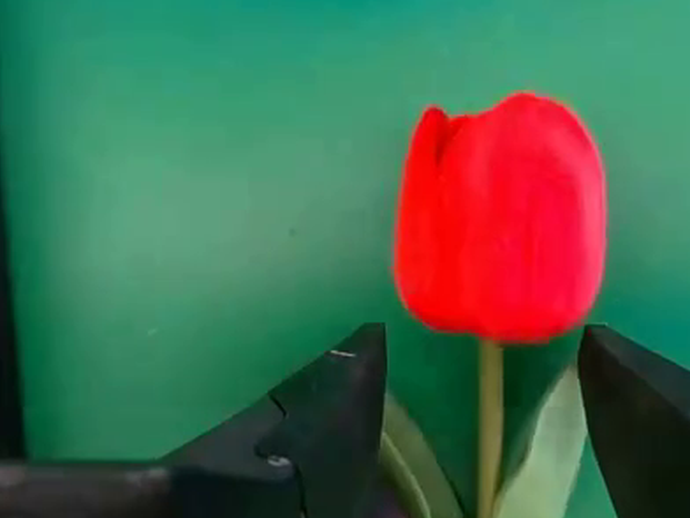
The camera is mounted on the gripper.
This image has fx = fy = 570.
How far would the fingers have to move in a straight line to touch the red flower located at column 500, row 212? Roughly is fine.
approximately 3 cm
